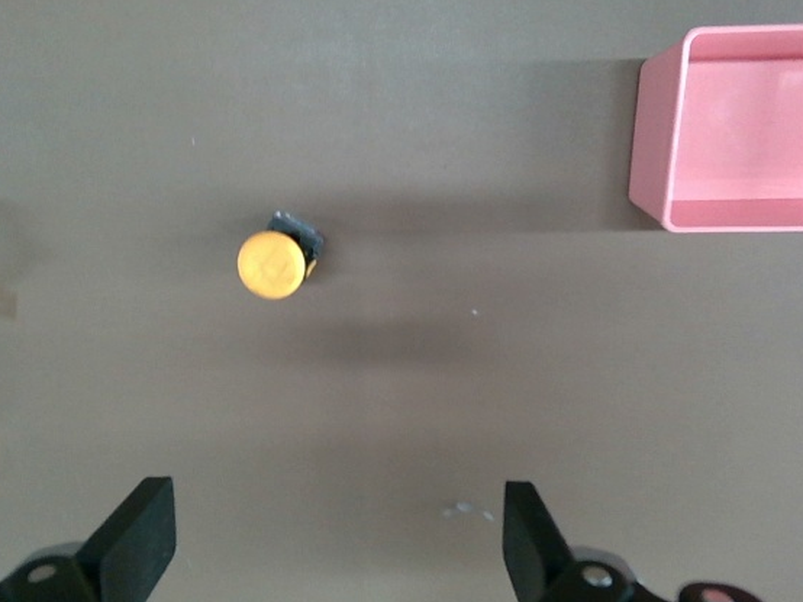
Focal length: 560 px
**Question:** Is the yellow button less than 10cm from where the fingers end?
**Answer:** No.

